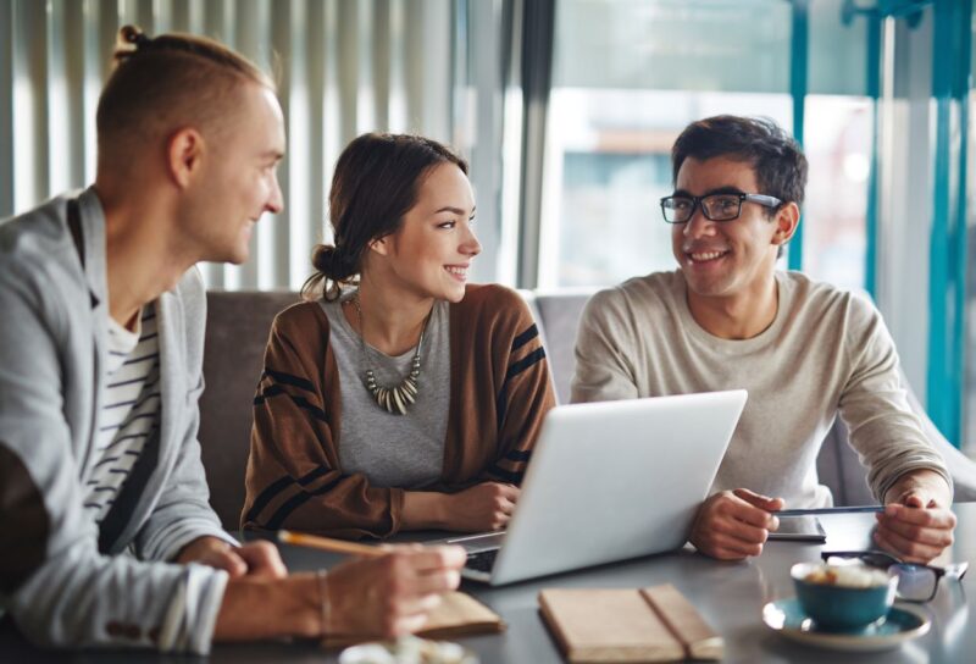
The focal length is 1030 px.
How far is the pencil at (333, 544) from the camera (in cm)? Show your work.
Edges: (276, 536), (385, 553)
Actual span across the view ~ 10.4 cm
Span in pixels = sqrt((385 - 276)**2 + (553 - 536)**2) = 110 px
Distance = focal length * actual span / span in pixels = 1030 * 10.4 / 110 = 97.4 cm
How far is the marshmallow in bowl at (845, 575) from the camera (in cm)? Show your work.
Edges: (802, 574), (892, 579)
Actual span across the view ~ 9.1 cm
Span in pixels = sqrt((892 - 802)**2 + (579 - 574)**2) = 90 px
Distance = focal length * actual span / span in pixels = 1030 * 9.1 / 90 = 104.1 cm
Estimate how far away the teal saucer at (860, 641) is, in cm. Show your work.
Edges: (762, 617), (929, 629)
Actual span across the view ~ 16.6 cm
Span in pixels = sqrt((929 - 762)**2 + (629 - 617)**2) = 167 px
Distance = focal length * actual span / span in pixels = 1030 * 16.6 / 167 = 102.4 cm
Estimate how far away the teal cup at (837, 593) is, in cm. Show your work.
Edges: (790, 576), (897, 582)
Actual span across the view ~ 10.4 cm
Span in pixels = sqrt((897 - 790)**2 + (582 - 576)**2) = 107 px
Distance = focal length * actual span / span in pixels = 1030 * 10.4 / 107 = 100.1 cm
